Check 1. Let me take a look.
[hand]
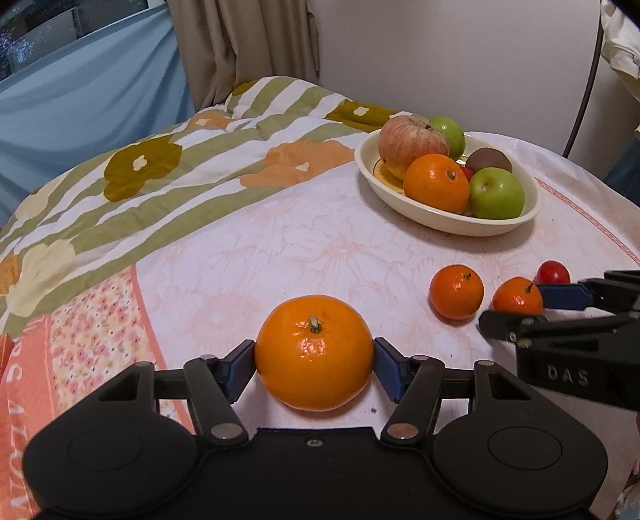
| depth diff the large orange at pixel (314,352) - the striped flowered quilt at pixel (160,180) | -21.0 inches |
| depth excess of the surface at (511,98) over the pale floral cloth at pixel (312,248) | 16.6 inches |
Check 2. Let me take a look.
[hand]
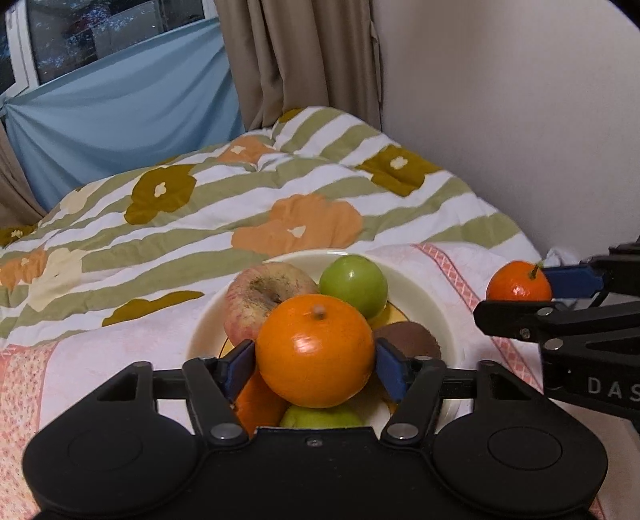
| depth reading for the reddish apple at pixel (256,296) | 7.4 inches |
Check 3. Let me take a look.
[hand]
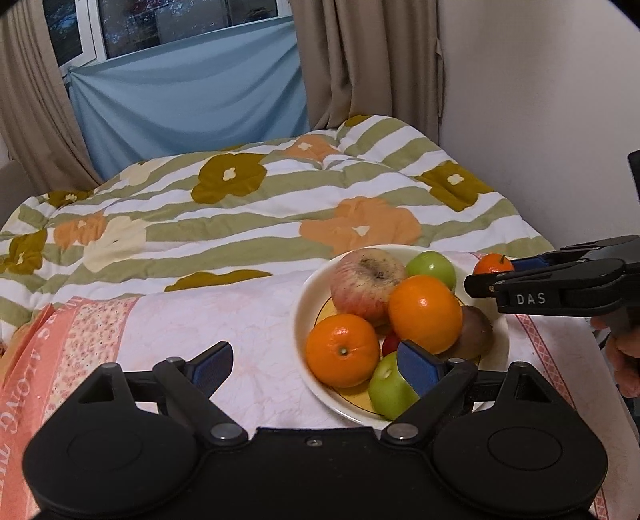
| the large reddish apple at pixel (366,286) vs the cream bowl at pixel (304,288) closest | The large reddish apple |
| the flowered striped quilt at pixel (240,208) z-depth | 30.6 inches |
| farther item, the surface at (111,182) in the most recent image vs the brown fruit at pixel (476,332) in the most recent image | The surface at (111,182) in the most recent image |
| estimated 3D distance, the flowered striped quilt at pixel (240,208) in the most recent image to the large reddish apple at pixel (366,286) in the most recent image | 24.5 inches |
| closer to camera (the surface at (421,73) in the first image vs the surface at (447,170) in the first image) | The surface at (447,170) in the first image |
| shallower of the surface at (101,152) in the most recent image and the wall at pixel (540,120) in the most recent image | The wall at pixel (540,120) in the most recent image |
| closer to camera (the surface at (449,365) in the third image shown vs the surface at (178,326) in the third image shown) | The surface at (449,365) in the third image shown |
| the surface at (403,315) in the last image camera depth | 7.9 inches |
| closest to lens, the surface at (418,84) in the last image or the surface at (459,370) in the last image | The surface at (459,370) in the last image |
